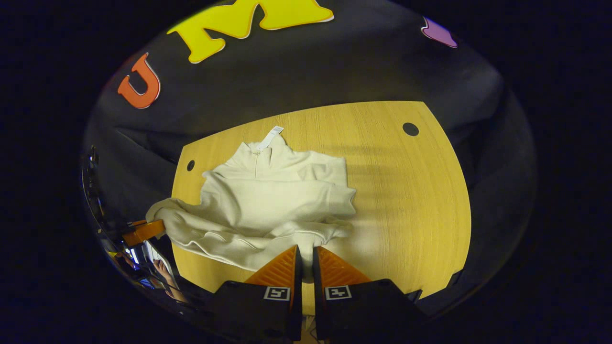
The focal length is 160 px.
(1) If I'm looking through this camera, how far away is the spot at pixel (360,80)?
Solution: 35 cm.
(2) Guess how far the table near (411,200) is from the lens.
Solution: 32 cm.
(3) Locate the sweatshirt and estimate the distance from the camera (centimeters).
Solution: (272,205), 39 cm
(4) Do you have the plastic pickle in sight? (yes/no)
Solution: No.
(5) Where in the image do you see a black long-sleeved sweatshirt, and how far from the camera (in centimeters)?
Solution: I don't see a black long-sleeved sweatshirt.
